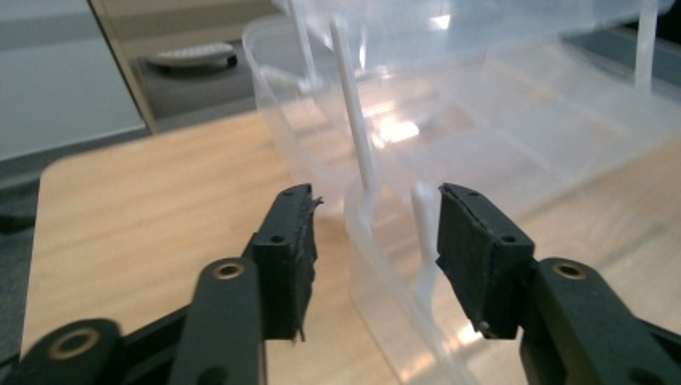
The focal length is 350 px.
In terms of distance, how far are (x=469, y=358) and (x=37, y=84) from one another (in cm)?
141.6

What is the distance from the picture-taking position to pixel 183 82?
1703 mm

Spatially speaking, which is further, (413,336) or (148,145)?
(148,145)

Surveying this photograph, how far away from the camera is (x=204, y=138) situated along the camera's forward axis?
423mm

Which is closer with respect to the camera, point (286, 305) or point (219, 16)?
point (286, 305)

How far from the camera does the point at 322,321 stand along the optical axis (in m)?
0.266

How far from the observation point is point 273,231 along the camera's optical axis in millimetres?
77

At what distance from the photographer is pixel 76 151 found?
49.84 inches

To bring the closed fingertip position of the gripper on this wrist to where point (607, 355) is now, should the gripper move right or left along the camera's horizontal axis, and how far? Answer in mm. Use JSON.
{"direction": "right", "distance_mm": 27}

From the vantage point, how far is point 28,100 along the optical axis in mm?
1101

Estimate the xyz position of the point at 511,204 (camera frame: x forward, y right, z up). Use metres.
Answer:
(0.352, 0.172, -0.013)

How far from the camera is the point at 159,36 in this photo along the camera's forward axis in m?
1.190

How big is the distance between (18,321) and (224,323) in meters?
1.156

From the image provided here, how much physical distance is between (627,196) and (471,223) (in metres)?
0.396

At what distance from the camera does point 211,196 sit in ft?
1.171

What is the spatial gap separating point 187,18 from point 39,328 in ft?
3.966

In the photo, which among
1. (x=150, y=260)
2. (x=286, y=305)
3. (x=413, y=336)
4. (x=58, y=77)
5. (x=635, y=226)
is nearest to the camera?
(x=286, y=305)

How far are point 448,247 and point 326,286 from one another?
207 millimetres

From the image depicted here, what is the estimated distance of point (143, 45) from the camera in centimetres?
118.6

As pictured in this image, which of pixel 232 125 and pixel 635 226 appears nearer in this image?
pixel 635 226

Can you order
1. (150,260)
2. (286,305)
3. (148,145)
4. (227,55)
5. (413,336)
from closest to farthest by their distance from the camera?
(286,305) < (413,336) < (150,260) < (148,145) < (227,55)

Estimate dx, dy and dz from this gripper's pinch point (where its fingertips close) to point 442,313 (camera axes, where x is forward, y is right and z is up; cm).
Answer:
(15.7, 6.9, -8.8)

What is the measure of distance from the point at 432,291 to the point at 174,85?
1.769 metres

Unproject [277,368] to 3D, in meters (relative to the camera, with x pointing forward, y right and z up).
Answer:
(0.242, -0.045, -0.123)

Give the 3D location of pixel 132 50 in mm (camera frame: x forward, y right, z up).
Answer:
(1179, -711, 482)

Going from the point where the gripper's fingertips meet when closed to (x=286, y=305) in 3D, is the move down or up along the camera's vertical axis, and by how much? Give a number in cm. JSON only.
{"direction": "down", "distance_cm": 1.7}

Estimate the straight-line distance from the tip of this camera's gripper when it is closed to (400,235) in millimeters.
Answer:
216
